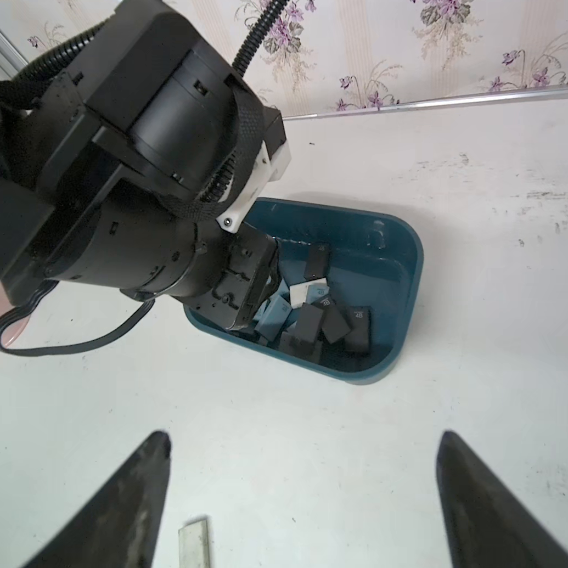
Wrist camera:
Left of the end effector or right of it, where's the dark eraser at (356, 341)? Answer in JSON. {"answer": "right"}
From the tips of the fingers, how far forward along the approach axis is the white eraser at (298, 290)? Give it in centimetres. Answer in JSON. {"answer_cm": 30.1}
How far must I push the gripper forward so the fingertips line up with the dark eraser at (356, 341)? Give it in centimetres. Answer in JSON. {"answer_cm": 23.5}
